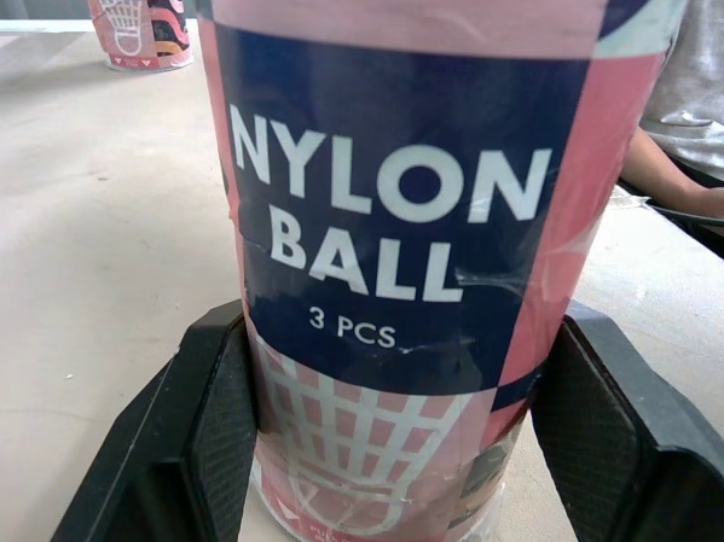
Guess how far pixel (711, 397) is from the lens.
[a] 21.5 cm
[b] 13.1 cm
=> [b] 13.1 cm
Distance, pixel (145, 359) to pixel (314, 411)?
[a] 17.6 cm
[b] 8.4 cm
[c] 4.0 cm
=> [b] 8.4 cm
How long would a straight line from pixel (711, 397) to pixel (480, 338) be?
[a] 11.2 cm
[b] 7.8 cm
=> [a] 11.2 cm
Checking: how far is pixel (239, 459) from pixel (649, 234)?
[a] 9.3 cm
[b] 19.6 cm
=> [b] 19.6 cm
How far away does pixel (314, 411) sit from the point where this was shot?
[a] 11.5 cm
[b] 4.2 cm
[c] 19.0 cm
[d] 7.0 cm
=> [d] 7.0 cm
Pixel (649, 234) vs pixel (145, 359): is the first one nearer the camera?
[a] No
[b] Yes
=> [a] No
How far away does pixel (303, 476) sit from the point where this was shot?
[a] 18.1 cm
[b] 12.2 cm
[c] 8.2 cm
[d] 27.0 cm
=> [c] 8.2 cm
Quick one: depth of pixel (239, 459)?
[a] 3.7 cm
[b] 30.0 cm
[c] 14.9 cm
[d] 7.4 cm
=> [d] 7.4 cm
